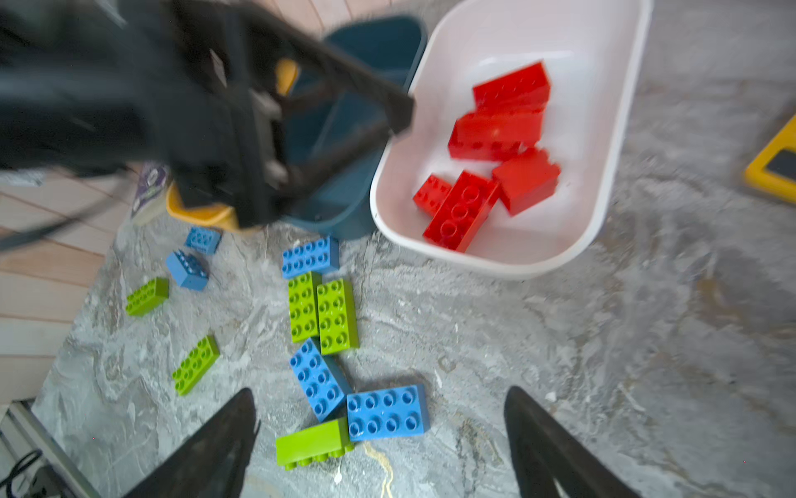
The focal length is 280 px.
Q: Which side of centre, left or right, is the only one the part of the white container at <587, 37> is absent from?
A. left B. right
A: A
Q: Which vertical edge of the frame is not the closest one to the white container at <587, 37>, left or right?
A. left B. right
A: A
Q: If the gripper shifted slightly right, as seen from its camera, would its distance to the lime green brick at <321, 441> become larger or smaller?
A. larger B. smaller
A: A
